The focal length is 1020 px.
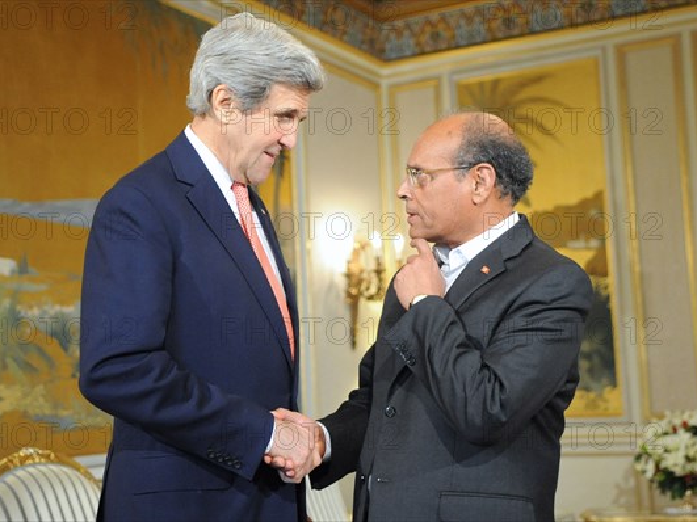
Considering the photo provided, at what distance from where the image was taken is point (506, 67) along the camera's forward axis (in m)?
7.81

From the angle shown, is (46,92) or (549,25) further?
(549,25)

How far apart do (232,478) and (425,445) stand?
18.2 inches

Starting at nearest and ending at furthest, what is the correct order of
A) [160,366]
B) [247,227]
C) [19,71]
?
[160,366], [247,227], [19,71]

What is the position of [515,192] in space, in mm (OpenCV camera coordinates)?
(435, -180, 2664)

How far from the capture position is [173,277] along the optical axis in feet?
7.42

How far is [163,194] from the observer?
2313 millimetres

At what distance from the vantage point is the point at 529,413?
2.32 metres

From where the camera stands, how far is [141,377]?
2.11 m

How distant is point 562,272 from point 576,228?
16.6 feet

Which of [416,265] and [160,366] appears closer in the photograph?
[160,366]

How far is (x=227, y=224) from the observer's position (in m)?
2.40

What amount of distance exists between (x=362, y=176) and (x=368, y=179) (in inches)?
3.4

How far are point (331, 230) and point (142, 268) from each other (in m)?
5.12

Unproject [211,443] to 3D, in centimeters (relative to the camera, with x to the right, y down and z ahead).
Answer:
(-29, 39, 220)

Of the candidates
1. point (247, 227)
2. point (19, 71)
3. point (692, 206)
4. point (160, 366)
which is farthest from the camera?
point (692, 206)

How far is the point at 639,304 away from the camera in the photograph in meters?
7.15

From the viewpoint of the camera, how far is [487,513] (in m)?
2.32

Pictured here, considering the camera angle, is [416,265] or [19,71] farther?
[19,71]

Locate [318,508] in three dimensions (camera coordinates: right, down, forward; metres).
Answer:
(-0.15, 1.25, 5.17)

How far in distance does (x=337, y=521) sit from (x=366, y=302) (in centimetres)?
257

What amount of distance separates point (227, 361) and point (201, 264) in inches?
9.1

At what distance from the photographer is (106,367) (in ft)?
6.95
